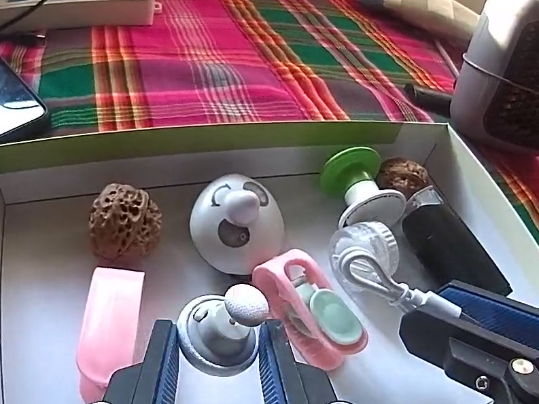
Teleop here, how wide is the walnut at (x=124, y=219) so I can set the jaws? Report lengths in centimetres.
2.8
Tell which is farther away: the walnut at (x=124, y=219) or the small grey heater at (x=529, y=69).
small grey heater
